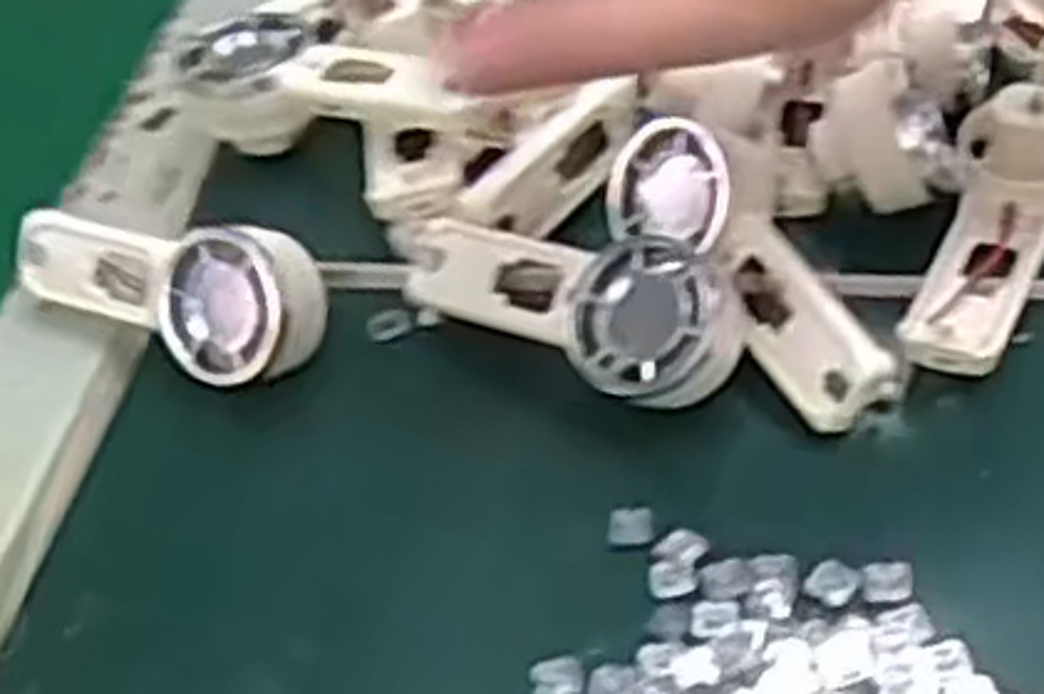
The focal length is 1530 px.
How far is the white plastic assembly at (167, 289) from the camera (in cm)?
41.3
